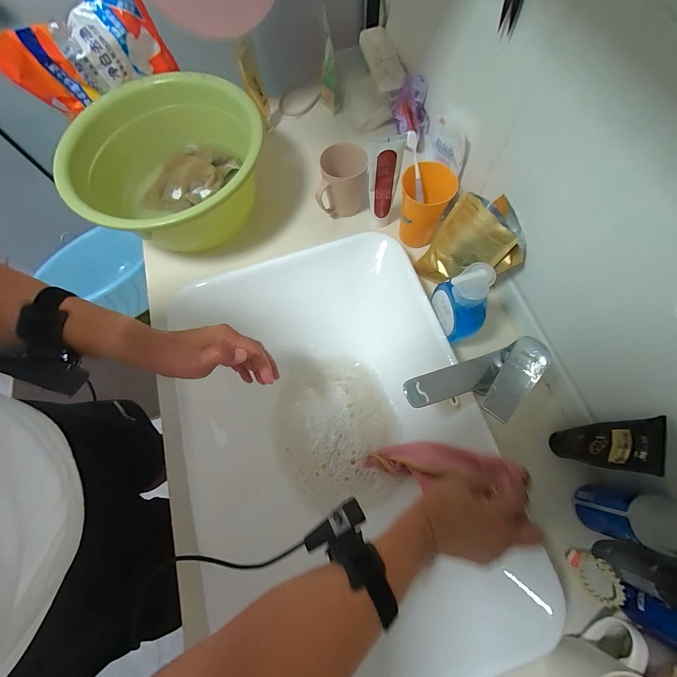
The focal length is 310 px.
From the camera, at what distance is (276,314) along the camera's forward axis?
1.833 feet

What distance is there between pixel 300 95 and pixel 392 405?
0.708 metres

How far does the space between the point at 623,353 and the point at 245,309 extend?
26.99 inches

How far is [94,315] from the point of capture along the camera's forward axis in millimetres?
324

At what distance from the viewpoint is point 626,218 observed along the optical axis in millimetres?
498

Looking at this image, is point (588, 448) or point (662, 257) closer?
point (588, 448)

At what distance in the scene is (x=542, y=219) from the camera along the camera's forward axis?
56.0 cm

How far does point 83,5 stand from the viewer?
19.39 inches

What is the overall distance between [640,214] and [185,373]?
700 mm

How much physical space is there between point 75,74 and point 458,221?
2.245ft

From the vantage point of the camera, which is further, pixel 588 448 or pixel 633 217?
pixel 633 217

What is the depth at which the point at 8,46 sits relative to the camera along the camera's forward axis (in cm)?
48.2

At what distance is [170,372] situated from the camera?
1.125 ft

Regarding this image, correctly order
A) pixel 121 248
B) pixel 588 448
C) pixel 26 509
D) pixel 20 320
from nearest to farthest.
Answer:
pixel 26 509 < pixel 20 320 < pixel 588 448 < pixel 121 248

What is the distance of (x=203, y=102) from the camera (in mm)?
570

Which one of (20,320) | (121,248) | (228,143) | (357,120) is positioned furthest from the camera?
(121,248)

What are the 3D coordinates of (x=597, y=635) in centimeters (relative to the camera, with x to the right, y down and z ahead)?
(30.1, 34.6, 36.0)

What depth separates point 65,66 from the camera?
0.515 metres

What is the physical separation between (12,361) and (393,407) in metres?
0.479

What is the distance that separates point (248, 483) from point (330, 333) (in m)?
0.271

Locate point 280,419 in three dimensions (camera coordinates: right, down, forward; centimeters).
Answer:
(-9.9, 13.8, 52.9)

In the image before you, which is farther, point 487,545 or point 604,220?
point 604,220

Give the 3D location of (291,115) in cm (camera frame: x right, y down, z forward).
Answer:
(-10.8, -51.6, 71.6)
